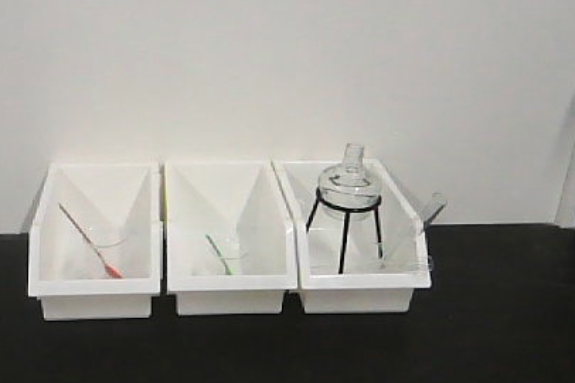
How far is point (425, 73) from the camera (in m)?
0.969
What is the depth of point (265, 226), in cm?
102.8
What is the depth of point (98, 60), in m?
0.938
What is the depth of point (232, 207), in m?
1.027
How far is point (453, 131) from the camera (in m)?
1.012
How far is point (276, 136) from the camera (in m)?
0.988
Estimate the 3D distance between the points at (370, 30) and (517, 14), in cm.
20.2
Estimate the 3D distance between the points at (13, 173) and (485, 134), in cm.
69.4
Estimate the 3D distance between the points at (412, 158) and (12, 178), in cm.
58.9
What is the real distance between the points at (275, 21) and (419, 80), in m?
0.226
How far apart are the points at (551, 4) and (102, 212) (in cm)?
68.8
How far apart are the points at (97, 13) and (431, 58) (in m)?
0.467
